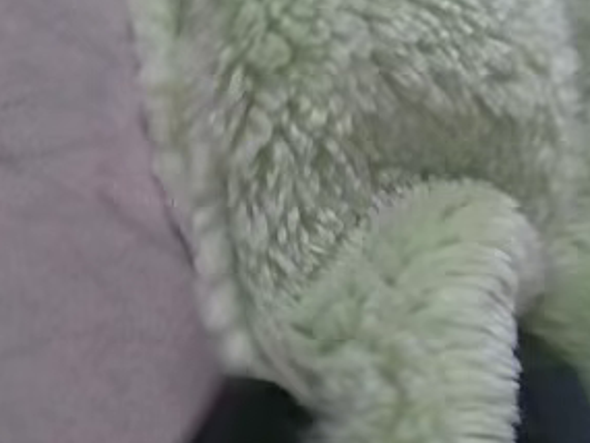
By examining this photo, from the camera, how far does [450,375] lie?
6.5 cm

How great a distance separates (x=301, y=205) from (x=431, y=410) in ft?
0.073

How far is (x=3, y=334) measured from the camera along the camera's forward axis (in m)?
0.096

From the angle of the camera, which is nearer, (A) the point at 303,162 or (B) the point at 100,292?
(A) the point at 303,162

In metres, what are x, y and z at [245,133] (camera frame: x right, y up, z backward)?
(-0.004, 0.008, -0.074)

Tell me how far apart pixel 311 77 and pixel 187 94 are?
14 mm

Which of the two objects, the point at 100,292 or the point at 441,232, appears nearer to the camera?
the point at 441,232

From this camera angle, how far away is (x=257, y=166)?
74 mm

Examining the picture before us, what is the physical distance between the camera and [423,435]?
0.063 meters

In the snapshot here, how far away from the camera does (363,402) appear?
66 mm

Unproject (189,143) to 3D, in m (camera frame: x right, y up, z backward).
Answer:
(-0.010, 0.007, -0.079)

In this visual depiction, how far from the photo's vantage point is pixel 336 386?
0.223ft

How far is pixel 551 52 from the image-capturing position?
0.079 metres

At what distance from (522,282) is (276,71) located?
0.097ft

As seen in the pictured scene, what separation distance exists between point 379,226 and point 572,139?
24 mm

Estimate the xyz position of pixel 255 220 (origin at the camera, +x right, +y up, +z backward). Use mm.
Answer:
(-4, 0, -75)

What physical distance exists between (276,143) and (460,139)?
0.017m

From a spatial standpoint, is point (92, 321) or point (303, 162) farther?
point (92, 321)

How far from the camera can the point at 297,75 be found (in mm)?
72

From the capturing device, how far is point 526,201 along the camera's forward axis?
8.0 centimetres
